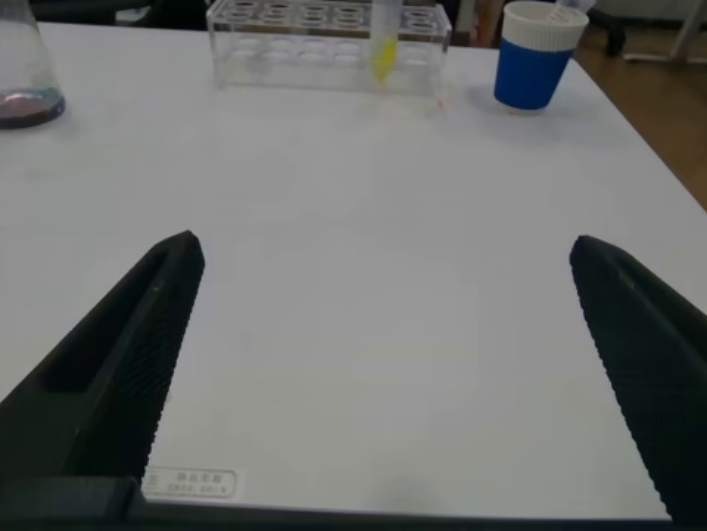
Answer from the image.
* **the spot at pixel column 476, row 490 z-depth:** 215 millimetres
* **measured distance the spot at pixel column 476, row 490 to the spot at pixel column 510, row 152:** 316 millimetres
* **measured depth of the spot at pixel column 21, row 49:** 390 millimetres
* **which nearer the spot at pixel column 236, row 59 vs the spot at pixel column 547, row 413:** The spot at pixel column 547, row 413
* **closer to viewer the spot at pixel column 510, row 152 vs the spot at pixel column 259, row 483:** The spot at pixel column 259, row 483
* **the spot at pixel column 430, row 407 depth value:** 244 millimetres
